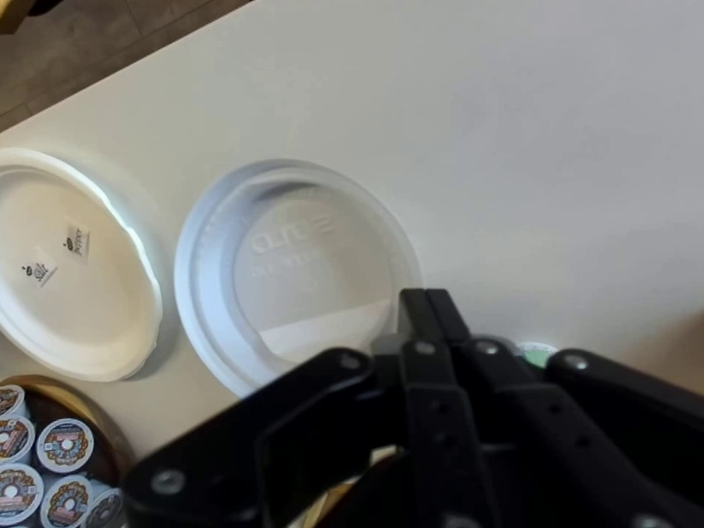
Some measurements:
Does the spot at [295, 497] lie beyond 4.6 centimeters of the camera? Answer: Yep.
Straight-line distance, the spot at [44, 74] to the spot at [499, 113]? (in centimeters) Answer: My estimate is 150.8 centimeters.
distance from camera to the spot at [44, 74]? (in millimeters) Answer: Close to 1435 millimeters.
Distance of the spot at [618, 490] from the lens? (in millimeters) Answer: Maybe 77 millimeters.
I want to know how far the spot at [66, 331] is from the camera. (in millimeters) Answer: Roughly 514 millimeters.
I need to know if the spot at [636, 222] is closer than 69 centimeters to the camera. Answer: Yep.
